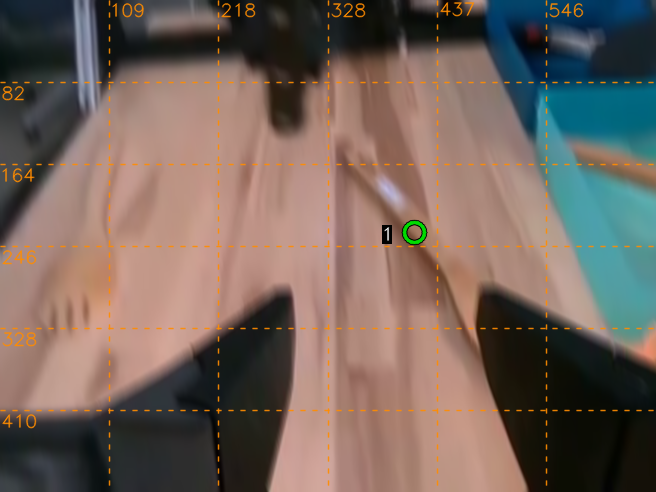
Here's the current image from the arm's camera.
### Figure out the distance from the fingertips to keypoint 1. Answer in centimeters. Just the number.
32.0

